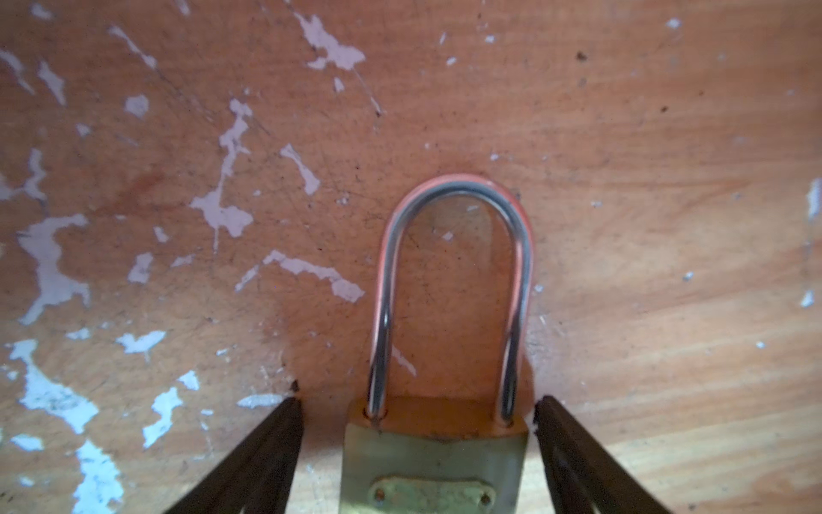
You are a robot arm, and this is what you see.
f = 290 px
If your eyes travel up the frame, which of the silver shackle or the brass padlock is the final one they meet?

The silver shackle

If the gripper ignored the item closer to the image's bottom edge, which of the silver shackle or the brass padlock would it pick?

The silver shackle

